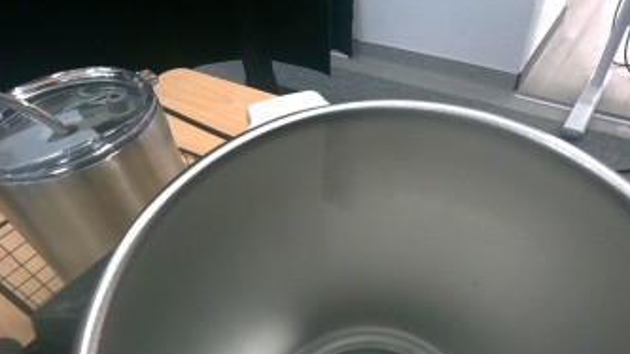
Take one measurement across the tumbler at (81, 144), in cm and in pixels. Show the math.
Actual span ≈ 8.5 cm
Endpoints: (7, 216), (146, 82)
Span in the image = √((146 - 7)² + (216 - 82)²) = 193 px
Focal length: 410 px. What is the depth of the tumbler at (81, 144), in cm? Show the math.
Depth = focal length × actual span / span in the image = 410 × 8.5 / 193 = 18.1 cm
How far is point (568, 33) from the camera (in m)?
2.007
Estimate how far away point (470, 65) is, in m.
1.698
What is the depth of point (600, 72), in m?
1.537
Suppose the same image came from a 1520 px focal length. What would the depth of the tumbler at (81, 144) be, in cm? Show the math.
Depth = focal length × actual span / span in the image = 1520 × 8.5 / 193 = 66.9 cm
